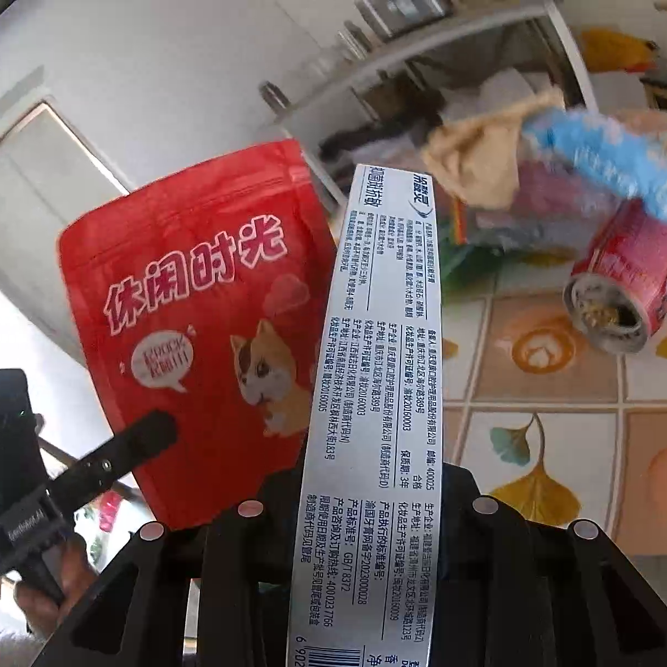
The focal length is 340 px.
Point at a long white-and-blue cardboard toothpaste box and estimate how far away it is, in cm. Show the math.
Position in the image: (373, 418)
Endpoints: (307, 438), (442, 448)
Apparent size = √((442 - 307)² + (448 - 438)²) = 135 px
Actual size ≈ 3.4 cm
Depth = focal length · actual size / apparent size = 340 · 3.4 / 135 = 8.6 cm
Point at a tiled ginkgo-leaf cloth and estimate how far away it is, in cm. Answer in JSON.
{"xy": [554, 440], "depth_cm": 17.0}
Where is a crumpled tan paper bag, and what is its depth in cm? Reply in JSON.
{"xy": [483, 160], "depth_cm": 20.0}
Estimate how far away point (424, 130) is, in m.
1.14
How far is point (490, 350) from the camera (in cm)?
23.4
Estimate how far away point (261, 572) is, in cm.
6.3
